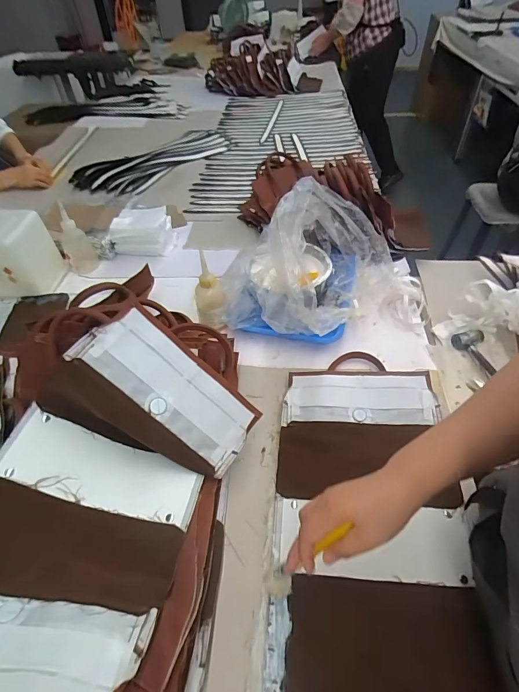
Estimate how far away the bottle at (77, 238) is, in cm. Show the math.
Edges: (58, 203), (94, 270)
Real span ≈ 17.7 cm
Span in the image = √((94 − 58)² + (270 − 203)²) = 76 px
Focal length ≈ 380 px
Depth = focal length × real span ÷ span in the image = 380 × 17.7 ÷ 76 = 88.5 cm
